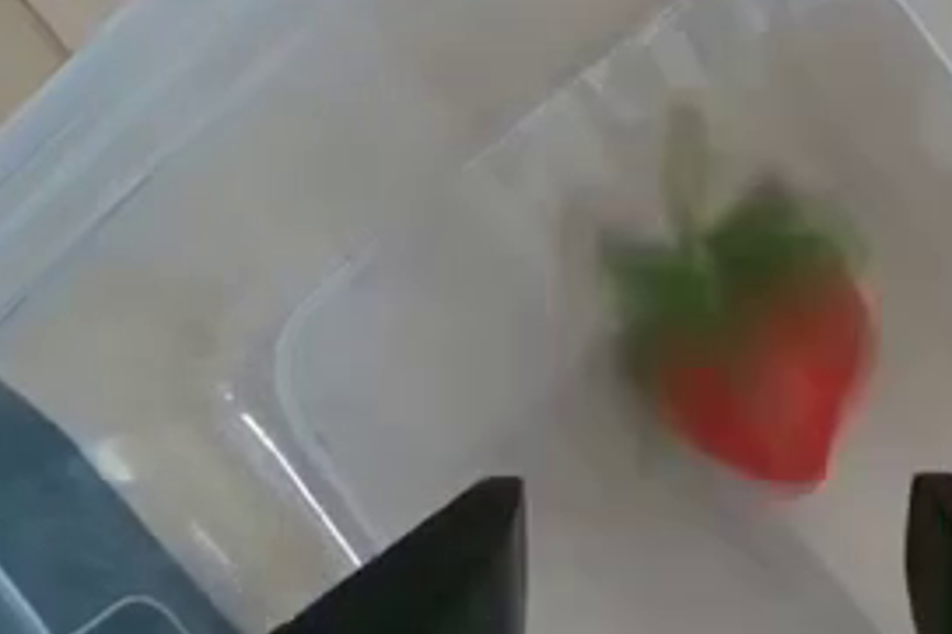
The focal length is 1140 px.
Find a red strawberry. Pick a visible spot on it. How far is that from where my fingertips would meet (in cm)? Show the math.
Where the fingertips would meet: at (735, 520), depth ≈ 10.9 cm
Red strawberry: at (747, 320), depth ≈ 17.6 cm
Ahead = object depth − fingertip depth = 17.6 − 10.9 = 6.7 cm
Right of the fingertips ≈ 0.8 cm
Down from the fingertips ≈ -1.9 cm
Distance = √(ahead² + right² + down²) = √(6.7² + 0.8² + (-1.9)²) = 7.0 cm
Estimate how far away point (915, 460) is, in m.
0.176
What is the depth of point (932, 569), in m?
0.097
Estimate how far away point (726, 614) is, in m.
0.187
